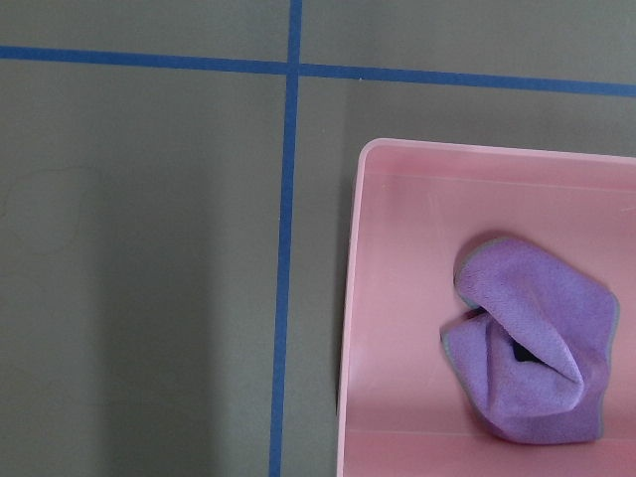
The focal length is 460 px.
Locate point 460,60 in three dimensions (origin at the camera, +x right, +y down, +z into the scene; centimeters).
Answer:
(12.1, -15.1, 39.2)

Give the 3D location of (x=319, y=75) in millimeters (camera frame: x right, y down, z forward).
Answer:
(0, -136, 386)

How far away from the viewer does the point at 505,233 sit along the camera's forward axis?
1.314ft

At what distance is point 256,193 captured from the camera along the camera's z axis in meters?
0.389

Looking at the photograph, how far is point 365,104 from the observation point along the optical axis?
390 millimetres

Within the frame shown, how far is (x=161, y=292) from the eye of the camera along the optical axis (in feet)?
1.276

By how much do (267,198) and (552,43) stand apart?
279 mm

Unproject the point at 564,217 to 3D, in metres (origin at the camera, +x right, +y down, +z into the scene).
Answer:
(0.214, -0.017, 0.401)

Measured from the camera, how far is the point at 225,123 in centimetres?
38.4

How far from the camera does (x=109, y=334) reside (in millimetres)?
388

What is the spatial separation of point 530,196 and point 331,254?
180mm

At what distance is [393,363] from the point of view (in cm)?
39.9

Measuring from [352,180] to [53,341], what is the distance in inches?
11.29

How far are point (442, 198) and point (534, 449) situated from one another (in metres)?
0.226

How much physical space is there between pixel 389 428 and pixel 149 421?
20.7 cm

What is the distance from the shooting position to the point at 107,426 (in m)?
0.392

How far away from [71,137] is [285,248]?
19.9cm

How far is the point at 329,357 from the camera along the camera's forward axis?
399 millimetres
